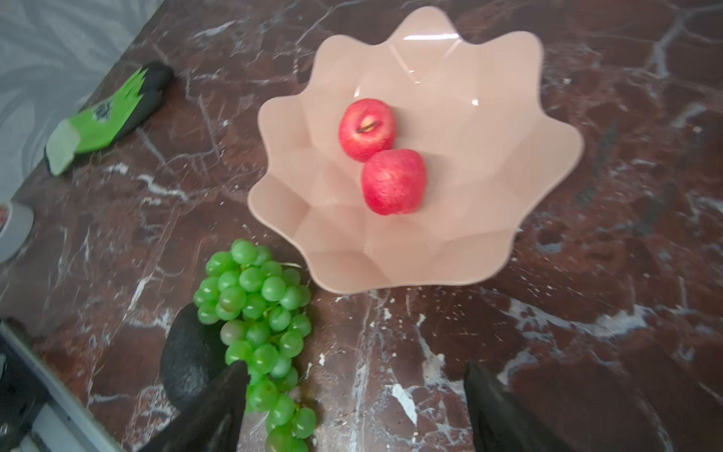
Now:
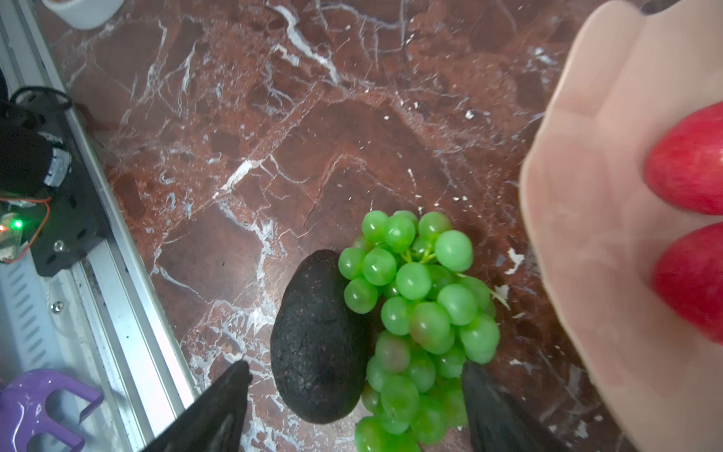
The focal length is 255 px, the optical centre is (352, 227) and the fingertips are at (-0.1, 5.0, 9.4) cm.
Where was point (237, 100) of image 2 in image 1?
[126, 246]
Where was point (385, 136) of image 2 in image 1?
[224, 214]
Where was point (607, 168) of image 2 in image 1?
[334, 164]
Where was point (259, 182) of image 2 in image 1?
[153, 289]
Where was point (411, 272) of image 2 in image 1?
[223, 278]
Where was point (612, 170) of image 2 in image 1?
[337, 162]
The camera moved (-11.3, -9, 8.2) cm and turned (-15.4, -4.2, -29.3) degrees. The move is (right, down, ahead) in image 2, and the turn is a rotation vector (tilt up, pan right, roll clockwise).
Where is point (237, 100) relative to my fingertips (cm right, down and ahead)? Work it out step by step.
In image 1: (126, 246)
Lens distortion: small
Without the rotation = (126, 246) rotated by (15.4, 4.2, 29.3) degrees = (178, 69)
Parallax in x = 178 - 237 = -59 px
Pixels from centre = 178 - 352 = -174 px
Depth = (focal length * move right - pixels from centre * move ahead) / parallax = (255 * (-11.3) - (-174) * 8.2) / (-59) = (-2881.5 - (-1426.8)) / (-59) = -1454.7 / (-59) = 24.7 cm
Right of the camera: about -11.0 cm
Down from the camera: about -11.4 cm
From the fingertips = (right, down, depth) - fingertips = (-11.0, -11.4, 24.7) - (-0.1, 5.0, 9.4) = (-10.9, -16.4, 15.3) cm
If I closed now, would that point be between the fingertips? no
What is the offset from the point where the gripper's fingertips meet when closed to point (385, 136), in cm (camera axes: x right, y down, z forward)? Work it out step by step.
In image 1: (224, 214)
Lens distortion: small
Without the rotation = (224, 214) rotated by (15.4, 4.2, 29.3) degrees = (278, 86)
Parallax in x = 278 - 385 = -107 px
Pixels from centre = 278 - 352 = -74 px
Depth = (focal length * move right - pixels from centre * move ahead) / parallax = (255 * (-11.3) - (-74) * 8.2) / (-107) = (-2881.5 - (-606.8)) / (-107) = -2274.7 / (-107) = 21.3 cm
Right of the camera: about 2.7 cm
Down from the camera: about -7.1 cm
From the fingertips = (right, down, depth) - fingertips = (2.7, -7.1, 21.3) - (-0.1, 5.0, 9.4) = (2.8, -12.1, 11.9) cm
If I closed now, would that point be between the fingertips? no
